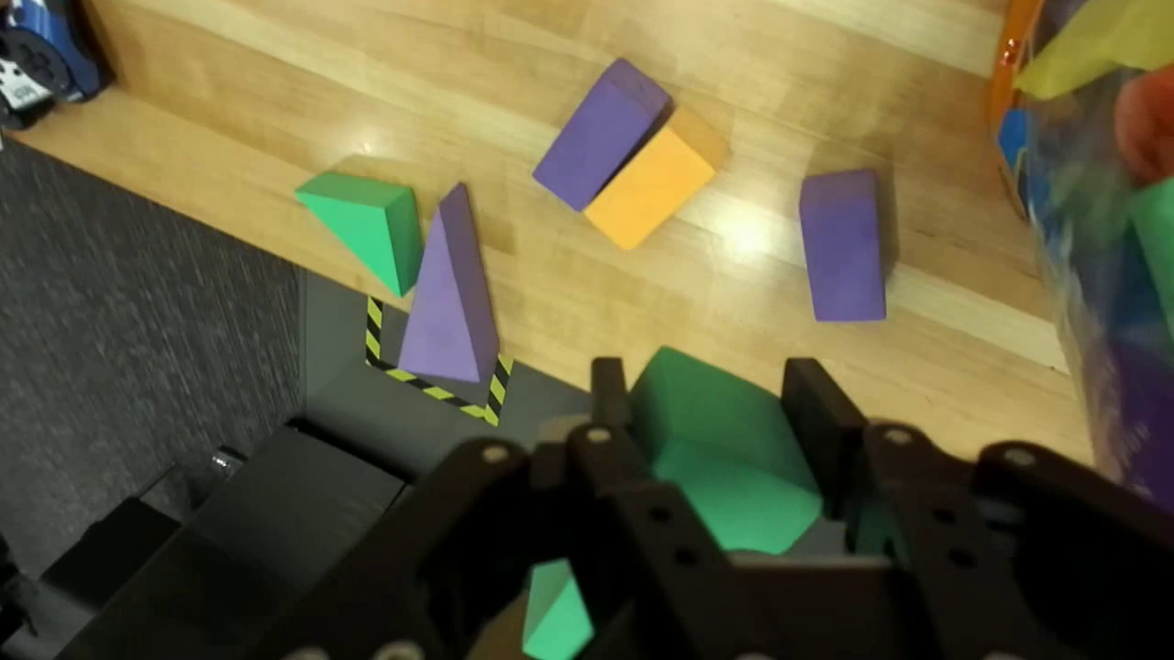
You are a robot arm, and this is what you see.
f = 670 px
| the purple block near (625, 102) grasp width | 1.4 inches |
